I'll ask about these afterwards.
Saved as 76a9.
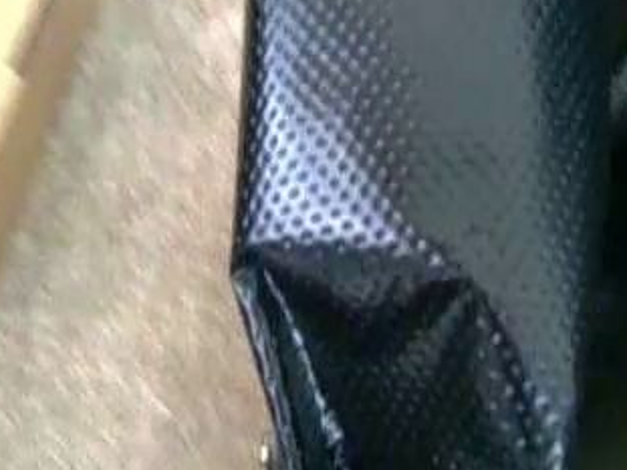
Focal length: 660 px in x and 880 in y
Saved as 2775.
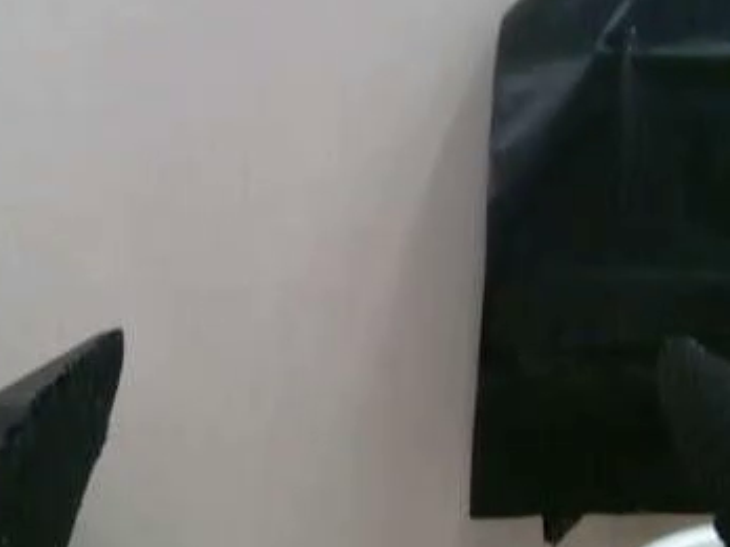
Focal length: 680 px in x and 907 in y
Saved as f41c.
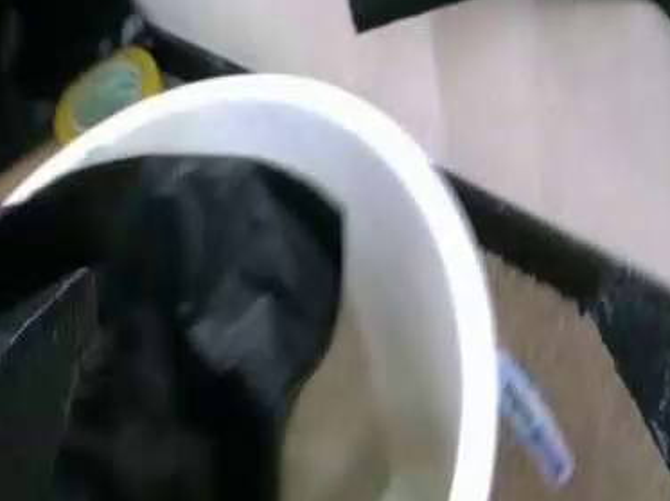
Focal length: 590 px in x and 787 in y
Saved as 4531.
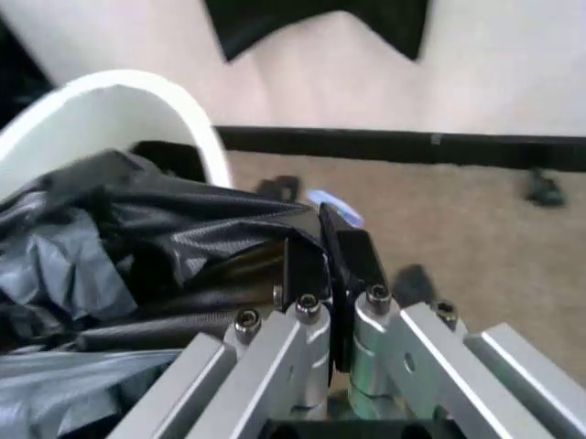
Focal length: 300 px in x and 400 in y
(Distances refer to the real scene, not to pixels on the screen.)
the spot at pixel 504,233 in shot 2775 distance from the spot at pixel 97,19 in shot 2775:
303mm.
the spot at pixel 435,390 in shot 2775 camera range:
547mm.
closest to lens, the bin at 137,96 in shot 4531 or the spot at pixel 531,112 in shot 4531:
The bin at 137,96 in shot 4531.
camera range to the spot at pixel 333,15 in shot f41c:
492mm.
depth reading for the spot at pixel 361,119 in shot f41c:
264mm.
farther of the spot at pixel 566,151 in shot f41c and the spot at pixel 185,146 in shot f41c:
The spot at pixel 566,151 in shot f41c.
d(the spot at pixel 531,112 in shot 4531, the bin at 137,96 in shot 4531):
499mm.
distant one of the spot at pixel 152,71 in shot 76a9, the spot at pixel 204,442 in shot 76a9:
The spot at pixel 152,71 in shot 76a9.
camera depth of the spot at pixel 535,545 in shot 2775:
578mm.
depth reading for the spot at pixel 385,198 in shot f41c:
262mm.
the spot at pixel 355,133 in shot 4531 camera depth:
522mm.
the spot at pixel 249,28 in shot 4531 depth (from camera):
389mm.
